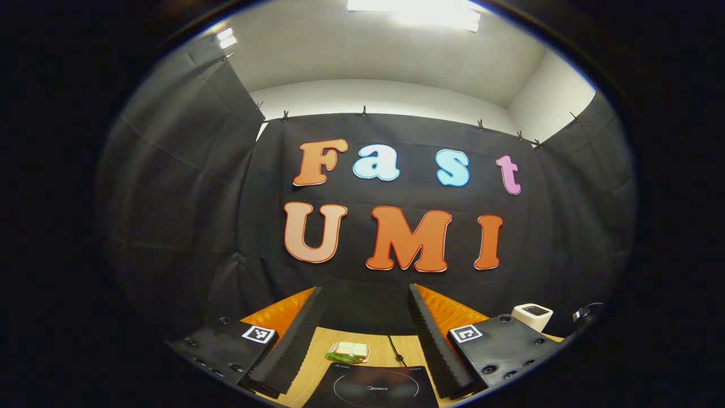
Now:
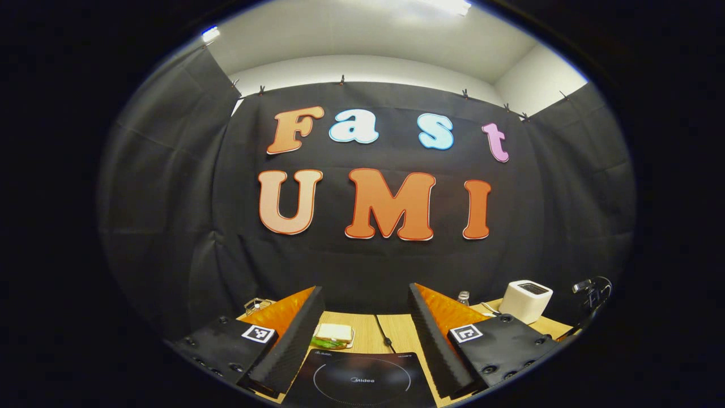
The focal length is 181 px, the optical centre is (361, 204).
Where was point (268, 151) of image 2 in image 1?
[295, 182]
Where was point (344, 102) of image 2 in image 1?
[366, 136]
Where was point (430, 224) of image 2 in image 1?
[444, 257]
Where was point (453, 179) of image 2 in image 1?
[468, 215]
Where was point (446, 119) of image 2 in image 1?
[462, 155]
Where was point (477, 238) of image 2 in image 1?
[487, 269]
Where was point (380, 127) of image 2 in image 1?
[401, 164]
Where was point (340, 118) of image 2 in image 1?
[363, 153]
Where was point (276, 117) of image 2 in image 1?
[301, 147]
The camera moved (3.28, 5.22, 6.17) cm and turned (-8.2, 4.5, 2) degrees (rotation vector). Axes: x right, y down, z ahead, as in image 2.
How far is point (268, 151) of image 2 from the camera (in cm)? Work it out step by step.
Same point in image 1: (295, 182)
Lens distortion: too large to triangulate
Depth by eye ~ 75.3 cm
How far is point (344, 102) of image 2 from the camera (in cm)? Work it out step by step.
Same point in image 1: (366, 136)
Lens distortion: too large to triangulate
Depth by eye ~ 80.9 cm
